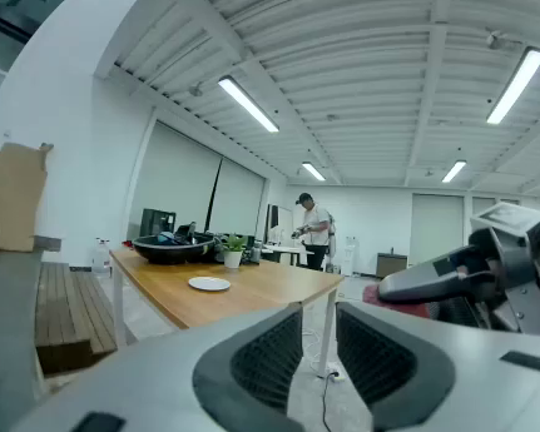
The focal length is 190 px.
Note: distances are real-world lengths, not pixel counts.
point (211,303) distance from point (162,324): 158 cm
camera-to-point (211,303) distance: 56 cm
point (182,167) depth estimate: 376 cm
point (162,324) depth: 164 cm
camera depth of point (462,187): 332 cm
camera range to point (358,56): 153 cm
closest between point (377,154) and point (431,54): Point (431,54)
